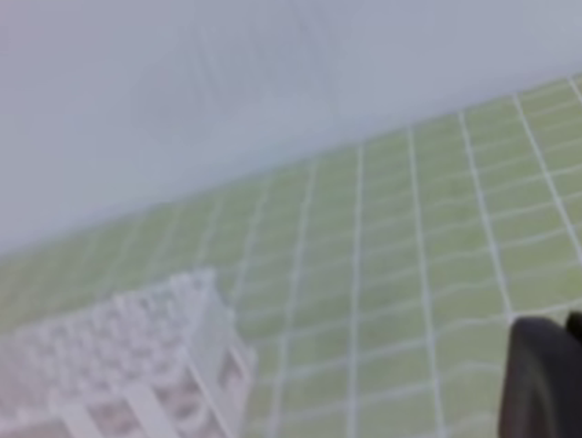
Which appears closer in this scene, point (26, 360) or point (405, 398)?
point (405, 398)

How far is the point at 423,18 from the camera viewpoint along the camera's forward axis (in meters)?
0.750

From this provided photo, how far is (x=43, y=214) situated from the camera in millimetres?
875

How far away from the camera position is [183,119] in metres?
0.815

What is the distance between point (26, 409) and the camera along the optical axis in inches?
17.82

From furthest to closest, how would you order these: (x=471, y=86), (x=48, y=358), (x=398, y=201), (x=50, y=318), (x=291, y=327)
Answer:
1. (x=471, y=86)
2. (x=50, y=318)
3. (x=398, y=201)
4. (x=291, y=327)
5. (x=48, y=358)

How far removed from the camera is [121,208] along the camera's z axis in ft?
2.841

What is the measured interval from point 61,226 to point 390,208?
39.7 centimetres

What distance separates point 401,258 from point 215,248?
189mm

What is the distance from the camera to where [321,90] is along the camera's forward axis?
79.0cm

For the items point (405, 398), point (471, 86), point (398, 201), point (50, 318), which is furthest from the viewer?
point (471, 86)

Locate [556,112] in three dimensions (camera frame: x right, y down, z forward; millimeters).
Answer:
(214, -87, 693)

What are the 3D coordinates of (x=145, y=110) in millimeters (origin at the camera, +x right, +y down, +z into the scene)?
(-143, -106, 814)

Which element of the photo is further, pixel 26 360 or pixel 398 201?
pixel 398 201

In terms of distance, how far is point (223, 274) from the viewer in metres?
0.653

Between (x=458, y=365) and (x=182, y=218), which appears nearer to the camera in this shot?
(x=458, y=365)

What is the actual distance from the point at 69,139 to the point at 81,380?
16.84 inches

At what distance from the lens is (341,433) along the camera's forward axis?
17.36 inches

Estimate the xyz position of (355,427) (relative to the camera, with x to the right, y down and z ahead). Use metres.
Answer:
(0.033, 0.108, 0.440)

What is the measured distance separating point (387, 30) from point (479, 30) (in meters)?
0.080

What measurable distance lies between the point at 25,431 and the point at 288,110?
438 millimetres

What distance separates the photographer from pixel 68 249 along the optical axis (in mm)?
832

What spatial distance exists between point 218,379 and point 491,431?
147 mm
